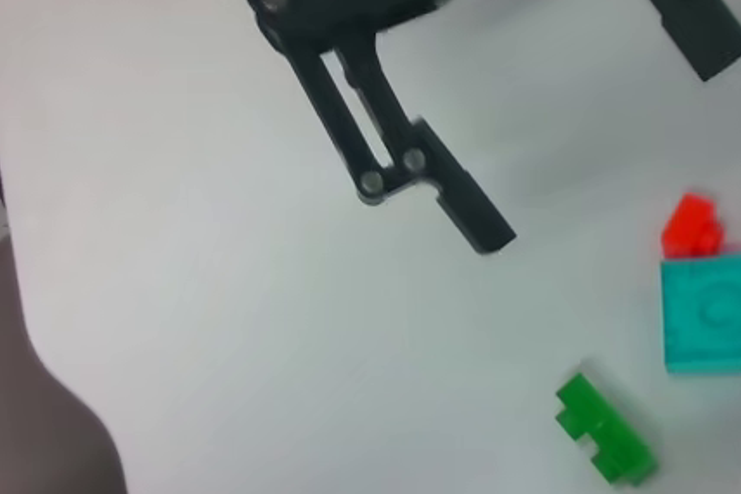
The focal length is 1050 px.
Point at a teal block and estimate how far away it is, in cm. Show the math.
Location: (724, 328)
Edge pixels: (718, 257), (724, 371)
Span in pixels = √((724 − 718)² + (371 − 257)²) = 114 px
Actual span ≈ 3.3 cm
Distance = focal length × actual span / span in pixels = 1050 × 3.3 / 114 = 30.4 cm
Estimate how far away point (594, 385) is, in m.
0.299
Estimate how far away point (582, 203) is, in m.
0.319
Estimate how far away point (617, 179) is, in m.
0.320
